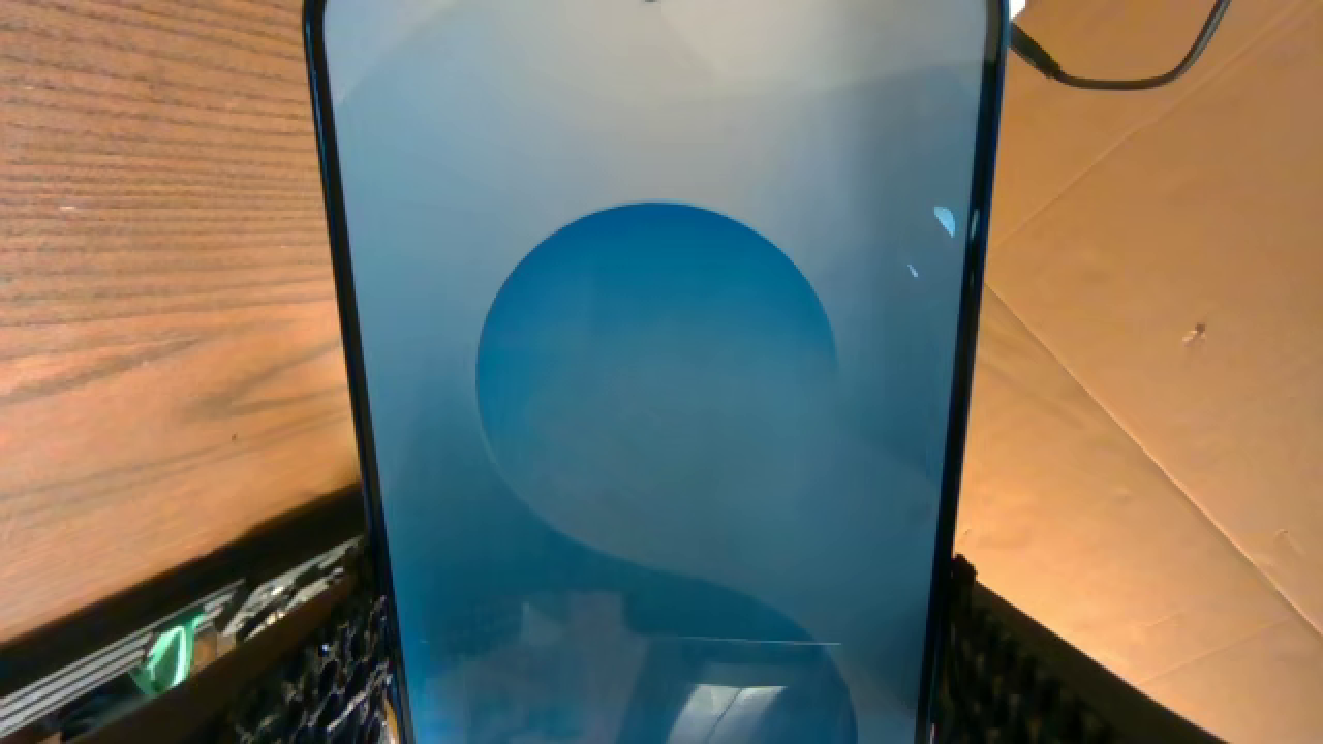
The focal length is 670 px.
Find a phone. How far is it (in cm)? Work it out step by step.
Pixel: (658, 187)
Opposite edges: (350, 372), (970, 372)
Size in pixels = 970 - 350 = 620 px
True size ≈ 7.3 cm
Distance = focal length * true size / size in pixels = 670 * 7.3 / 620 = 7.9 cm
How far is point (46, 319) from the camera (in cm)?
16.1
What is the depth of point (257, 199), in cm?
17.7
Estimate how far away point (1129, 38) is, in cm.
66.4
